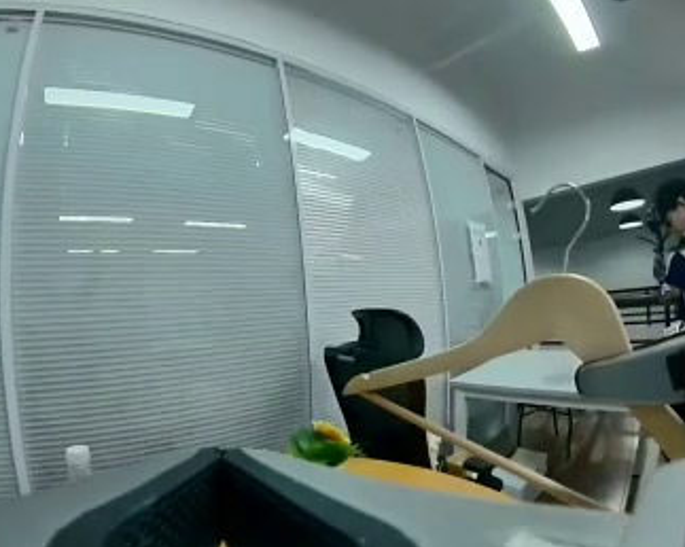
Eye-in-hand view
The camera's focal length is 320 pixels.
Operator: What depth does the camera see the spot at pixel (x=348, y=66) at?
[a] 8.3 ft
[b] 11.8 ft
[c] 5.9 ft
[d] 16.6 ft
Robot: c
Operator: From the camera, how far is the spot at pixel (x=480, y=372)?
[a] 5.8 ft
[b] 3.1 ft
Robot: a
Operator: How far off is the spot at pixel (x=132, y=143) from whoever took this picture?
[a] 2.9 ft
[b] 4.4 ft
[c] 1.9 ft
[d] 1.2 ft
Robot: a
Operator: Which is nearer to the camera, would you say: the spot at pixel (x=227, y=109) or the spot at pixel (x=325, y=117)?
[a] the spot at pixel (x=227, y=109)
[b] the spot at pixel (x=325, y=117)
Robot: a
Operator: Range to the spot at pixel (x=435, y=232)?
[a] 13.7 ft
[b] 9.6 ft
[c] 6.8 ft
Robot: c
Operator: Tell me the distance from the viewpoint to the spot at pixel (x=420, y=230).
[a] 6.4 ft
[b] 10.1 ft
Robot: a
